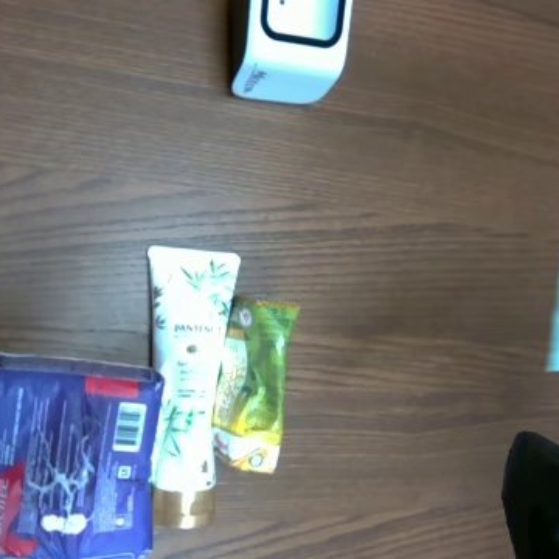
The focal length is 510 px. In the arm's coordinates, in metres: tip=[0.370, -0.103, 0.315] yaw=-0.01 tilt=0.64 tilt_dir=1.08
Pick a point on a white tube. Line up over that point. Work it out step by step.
White tube: at (193, 274)
Going straight down, the gripper lands at: (99, 365)
Gap right in the image ≈ 0.073 m
Gap up in the image ≈ 0.072 m
Image right, in the arm's axes = (cos(yaw), sin(yaw)) = (cos(-0.01), sin(-0.01)) = (1.000, -0.010)
Image up, in the arm's axes = (-sin(yaw), cos(yaw)) = (0.010, 1.000)
Move = gap right · image right + gap up · image up = 0.073 · (1.000, -0.010) + 0.072 · (0.010, 1.000) = (0.074, 0.071) m
New position = tip + move = (0.370, -0.103) + (0.074, 0.071) = (0.444, -0.032) m
Distance to move = √(0.074² + 0.071²) = 0.103 m
Lined up already (within 0.02 m)? 0.103 ≥ 0.02, so no
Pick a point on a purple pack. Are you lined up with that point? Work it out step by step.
Purple pack: at (65, 426)
Going straight down, the gripper lands at: (99, 365)
Gap right in the image ≈ -0.022 m
Gap up in the image ≈ -0.039 m
Image right, in the arm's axes = (cos(yaw), sin(yaw)) = (cos(-0.01), sin(-0.01)) = (1.000, -0.010)
Image up, in the arm's axes = (-sin(yaw), cos(yaw)) = (0.010, 1.000)
Move = gap right · image right + gap up · image up = -0.022 · (1.000, -0.010) + (-0.039) · (0.010, 1.000) = (-0.022, -0.039) m
New position = tip + move = (0.370, -0.103) + (-0.022, -0.039) = (0.348, -0.142) m
Distance to move = √((-0.022)² + (-0.039)²) = 0.045 m
Lined up (within 0.02 m)? 0.045 ≥ 0.02, so no
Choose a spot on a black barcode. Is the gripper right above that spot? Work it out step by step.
Black barcode: at (131, 418)
Going straight down, the gripper lands at: (99, 365)
Gap right in the image ≈ 0.021 m
Gap up in the image ≈ -0.036 m
Image right, in the arm's axes = (cos(yaw), sin(yaw)) = (cos(-0.01), sin(-0.01)) = (1.000, -0.010)
Image up, in the arm's axes = (-sin(yaw), cos(yaw)) = (0.010, 1.000)
Move = gap right · image right + gap up · image up = 0.021 · (1.000, -0.010) + (-0.036) · (0.010, 1.000) = (0.021, -0.036) m
New position = tip + move = (0.370, -0.103) + (0.021, -0.036) = (0.391, -0.139) m
Distance to move = √(0.021² + (-0.036)²) = 0.042 m
Lined up (within 0.02 m)? 0.042 ≥ 0.02, so no
